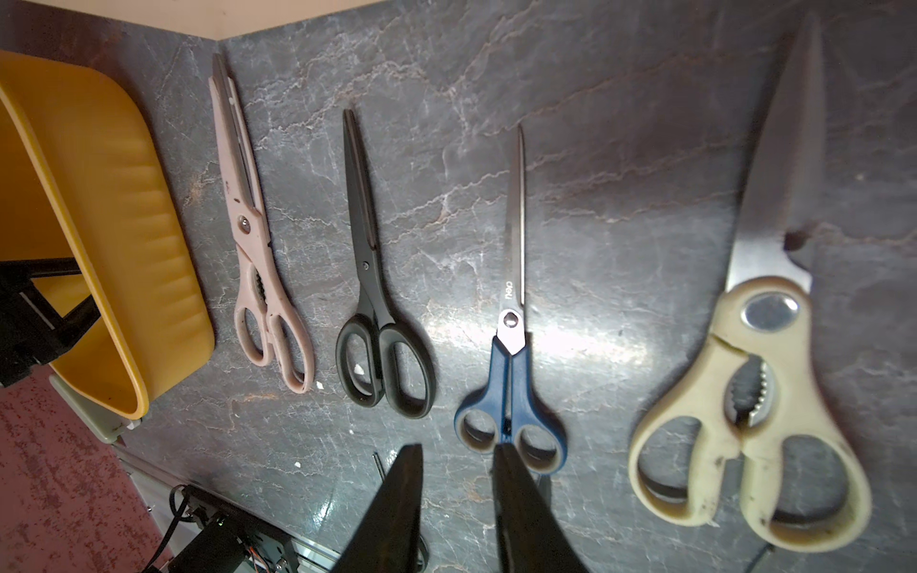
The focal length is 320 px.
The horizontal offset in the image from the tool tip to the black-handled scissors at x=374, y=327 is 0.051 m left.
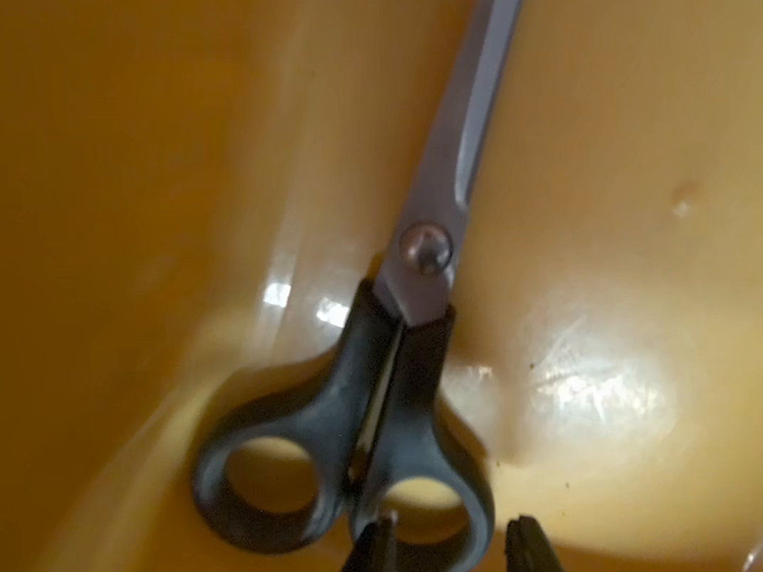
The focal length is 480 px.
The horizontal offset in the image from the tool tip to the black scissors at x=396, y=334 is 0.010 m left.
